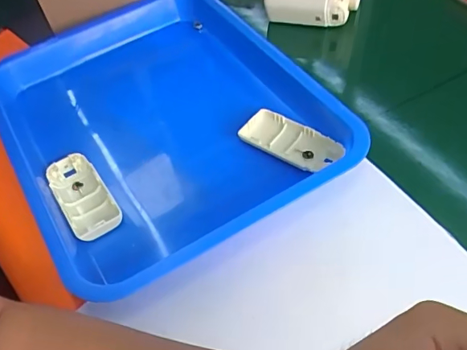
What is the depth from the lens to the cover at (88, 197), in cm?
45.2
